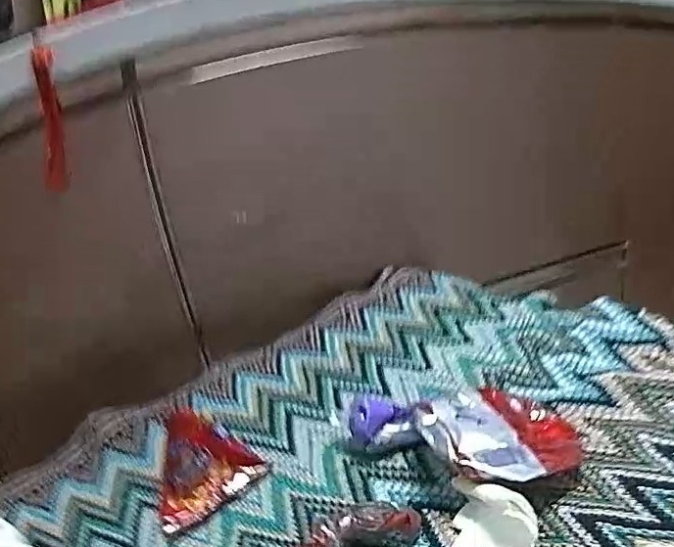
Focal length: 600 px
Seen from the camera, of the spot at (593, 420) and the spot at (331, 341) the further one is the spot at (331, 341).
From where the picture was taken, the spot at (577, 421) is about 378 mm away.
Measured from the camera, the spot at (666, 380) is 376 mm away.
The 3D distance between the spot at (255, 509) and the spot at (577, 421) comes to 226 mm.
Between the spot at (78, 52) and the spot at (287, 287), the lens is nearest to the spot at (78, 52).
